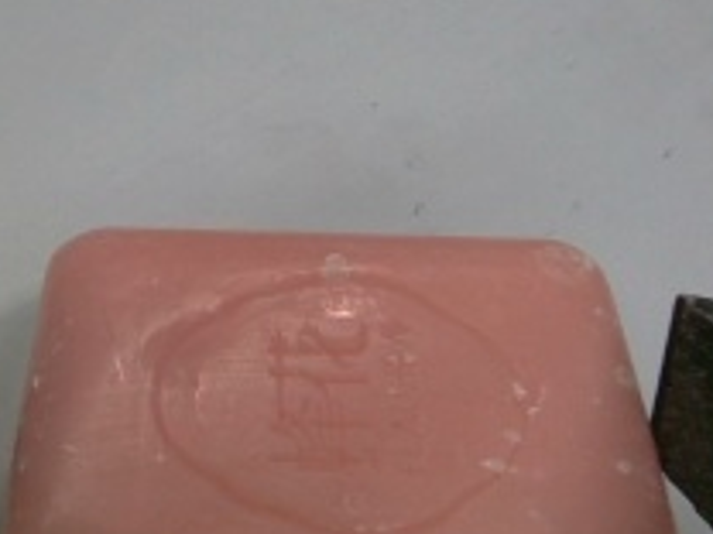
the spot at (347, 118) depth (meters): 0.15
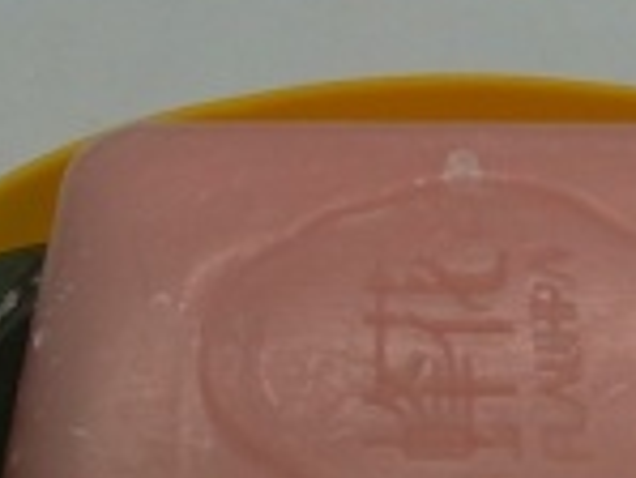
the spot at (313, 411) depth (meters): 0.07
